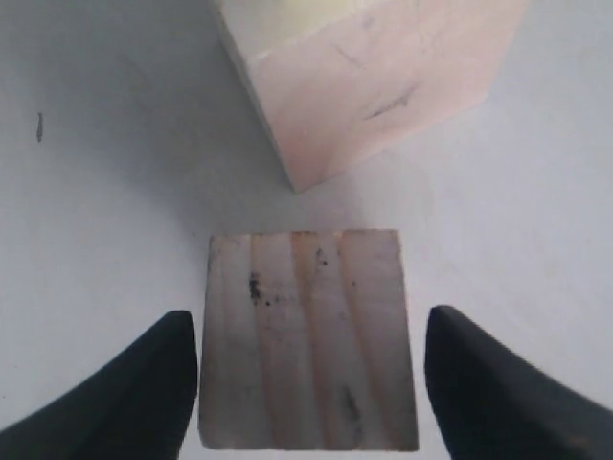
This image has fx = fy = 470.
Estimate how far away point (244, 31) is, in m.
0.103
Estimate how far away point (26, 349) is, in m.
0.172
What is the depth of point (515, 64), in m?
0.183
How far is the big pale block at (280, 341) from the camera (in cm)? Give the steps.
Physical size ≈ 4.8 cm
Edges: (204, 341), (408, 341)
Apparent size = 408 − 204 = 204 px
Depth = focal length × physical size / apparent size = 470 × 4.8 / 204 = 11.1 cm
